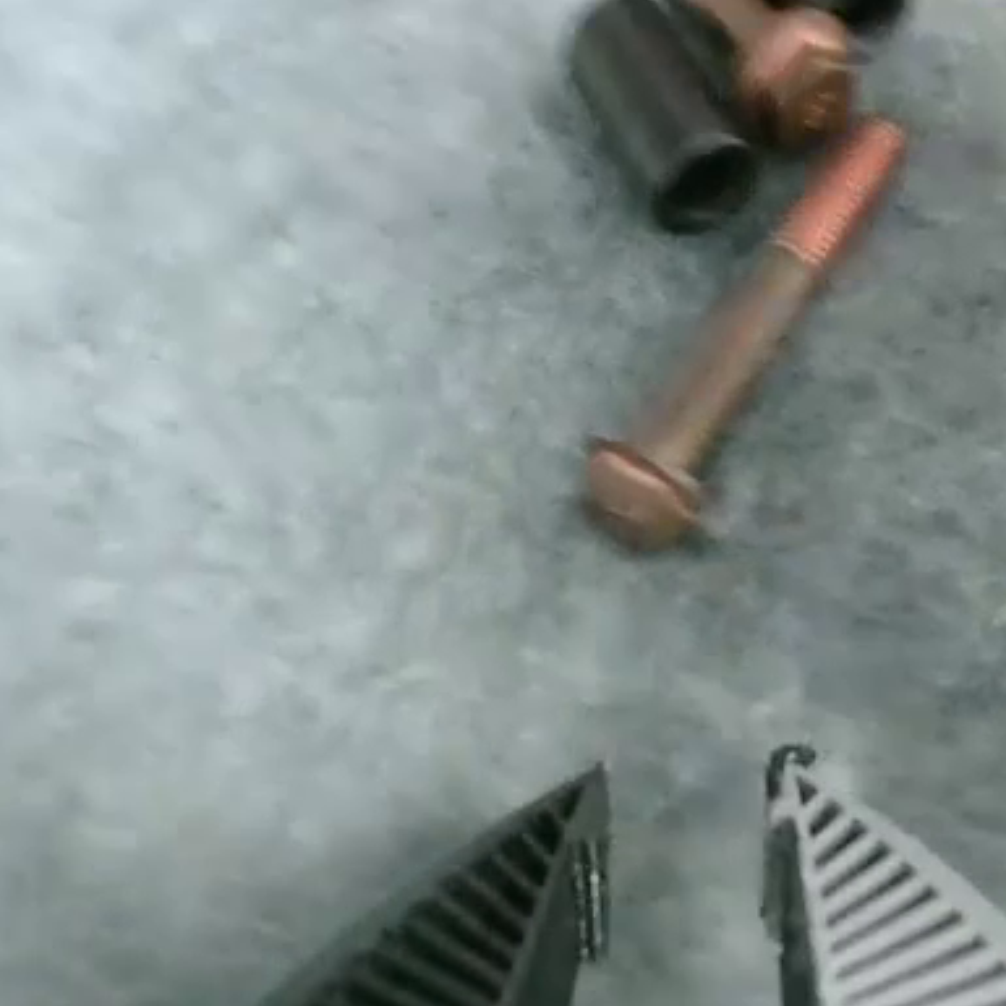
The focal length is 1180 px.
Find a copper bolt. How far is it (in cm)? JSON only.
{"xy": [641, 476], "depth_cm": 15.6}
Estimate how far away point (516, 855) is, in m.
0.115
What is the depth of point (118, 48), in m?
0.212
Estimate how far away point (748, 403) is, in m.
0.167
